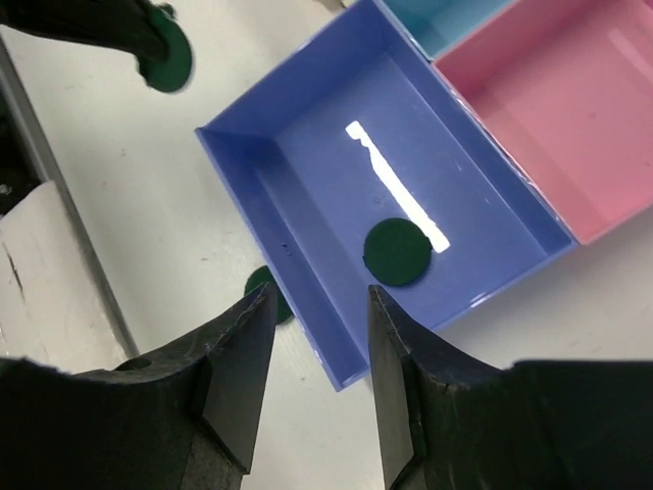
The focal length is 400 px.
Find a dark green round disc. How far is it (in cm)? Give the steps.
Location: (398, 249)
Opposite edges: (372, 228), (420, 276)
Size in pixels = √((420 − 372)² + (276 − 228)²) = 68 px
Real size ≈ 5.3 cm
Distance from the camera = focal length × real size / size in pixels = 400 × 5.3 / 68 = 31.2 cm
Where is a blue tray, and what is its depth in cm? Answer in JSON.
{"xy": [298, 167], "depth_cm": 36.0}
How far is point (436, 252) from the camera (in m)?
0.310
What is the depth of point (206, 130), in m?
0.317
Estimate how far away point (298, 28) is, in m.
0.385
